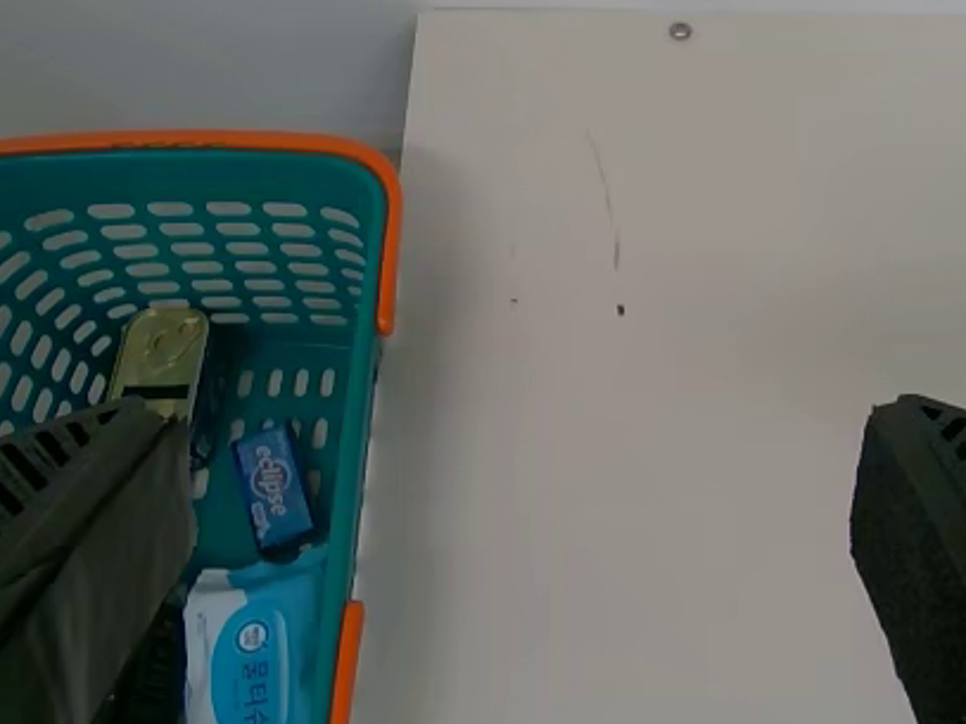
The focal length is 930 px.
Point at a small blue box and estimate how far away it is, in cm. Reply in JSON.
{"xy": [271, 487], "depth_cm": 57.2}
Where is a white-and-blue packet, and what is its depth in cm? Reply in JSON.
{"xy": [250, 689], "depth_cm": 48.9}
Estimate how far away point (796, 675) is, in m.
0.42
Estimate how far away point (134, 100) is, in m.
0.66
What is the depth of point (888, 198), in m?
0.54
